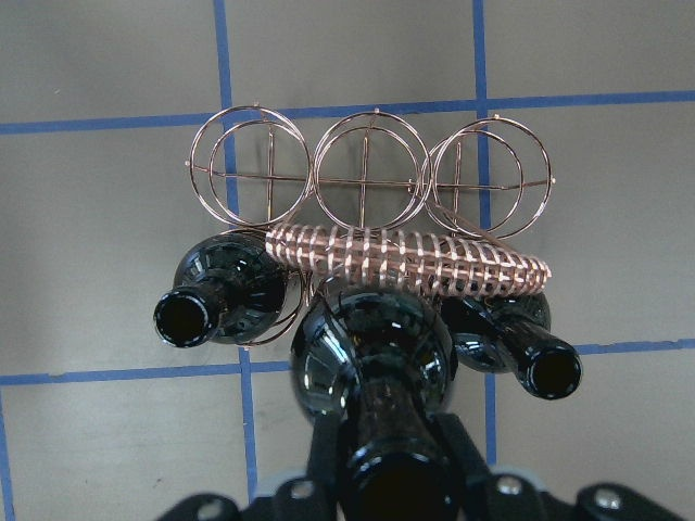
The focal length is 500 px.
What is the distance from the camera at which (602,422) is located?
1.632 feet

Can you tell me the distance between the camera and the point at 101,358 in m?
0.483

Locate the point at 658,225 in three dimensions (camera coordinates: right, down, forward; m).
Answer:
(0.292, -0.031, 0.479)

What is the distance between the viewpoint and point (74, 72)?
0.458 meters

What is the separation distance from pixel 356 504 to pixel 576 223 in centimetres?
43.2

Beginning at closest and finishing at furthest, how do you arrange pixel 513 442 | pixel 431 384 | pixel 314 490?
pixel 314 490
pixel 431 384
pixel 513 442

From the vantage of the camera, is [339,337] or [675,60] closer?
[339,337]

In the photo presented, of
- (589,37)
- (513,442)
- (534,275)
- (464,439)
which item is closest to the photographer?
(464,439)

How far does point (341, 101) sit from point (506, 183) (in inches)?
6.81

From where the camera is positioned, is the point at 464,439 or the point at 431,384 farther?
the point at 431,384

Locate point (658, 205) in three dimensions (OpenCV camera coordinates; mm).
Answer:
(291, -49, 478)

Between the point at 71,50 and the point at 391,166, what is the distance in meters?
0.312

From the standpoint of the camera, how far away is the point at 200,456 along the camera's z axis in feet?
1.621

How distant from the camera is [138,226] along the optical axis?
0.472 m

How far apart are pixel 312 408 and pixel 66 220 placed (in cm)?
38.5

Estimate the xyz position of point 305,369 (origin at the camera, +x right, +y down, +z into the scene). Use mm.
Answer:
(-19, 45, 199)

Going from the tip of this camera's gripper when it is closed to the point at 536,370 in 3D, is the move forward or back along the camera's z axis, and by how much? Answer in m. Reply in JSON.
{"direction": "forward", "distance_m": 0.047}

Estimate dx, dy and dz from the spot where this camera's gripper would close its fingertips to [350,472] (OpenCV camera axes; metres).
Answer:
(-0.012, -0.009, -0.040)

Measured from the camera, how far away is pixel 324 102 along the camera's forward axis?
464 mm

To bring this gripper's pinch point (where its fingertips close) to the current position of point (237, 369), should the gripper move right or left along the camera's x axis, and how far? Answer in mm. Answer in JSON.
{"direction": "left", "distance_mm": 124}

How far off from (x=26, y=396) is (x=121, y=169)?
0.790ft

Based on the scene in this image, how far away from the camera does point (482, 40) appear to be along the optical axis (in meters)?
0.462

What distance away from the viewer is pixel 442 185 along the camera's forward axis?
467mm

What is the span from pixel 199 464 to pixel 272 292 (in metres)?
0.280

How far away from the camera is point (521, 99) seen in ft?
1.532

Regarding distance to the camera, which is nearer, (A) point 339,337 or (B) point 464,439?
(B) point 464,439

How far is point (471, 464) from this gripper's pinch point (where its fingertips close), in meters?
0.042
